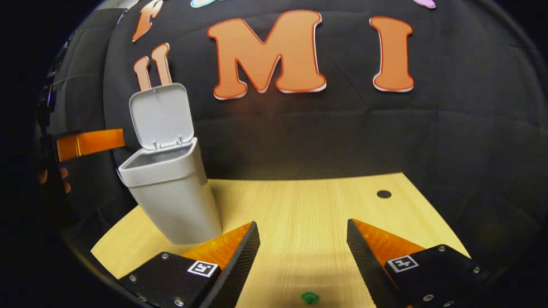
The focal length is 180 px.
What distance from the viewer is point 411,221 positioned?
0.375m

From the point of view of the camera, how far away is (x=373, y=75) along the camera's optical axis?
469mm

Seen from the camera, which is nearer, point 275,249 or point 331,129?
point 275,249

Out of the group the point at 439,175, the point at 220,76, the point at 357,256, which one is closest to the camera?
the point at 357,256

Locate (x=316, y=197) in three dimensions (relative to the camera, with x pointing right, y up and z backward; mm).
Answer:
(142, -171, -594)

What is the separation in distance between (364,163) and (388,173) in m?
0.147

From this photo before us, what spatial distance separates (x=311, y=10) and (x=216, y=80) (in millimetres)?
401

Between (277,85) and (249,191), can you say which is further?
(249,191)

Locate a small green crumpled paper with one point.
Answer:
[309, 298]

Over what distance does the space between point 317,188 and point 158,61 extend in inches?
32.45

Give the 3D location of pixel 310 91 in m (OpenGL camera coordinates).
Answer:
(0.110, 0.218, -0.518)

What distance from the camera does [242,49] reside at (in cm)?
46.0

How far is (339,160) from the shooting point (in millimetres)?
631

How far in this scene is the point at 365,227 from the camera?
0.394 ft

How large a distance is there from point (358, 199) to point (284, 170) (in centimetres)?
29.2

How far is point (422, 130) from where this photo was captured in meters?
0.535

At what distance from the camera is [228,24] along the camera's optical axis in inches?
16.24

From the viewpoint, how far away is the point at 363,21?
375mm
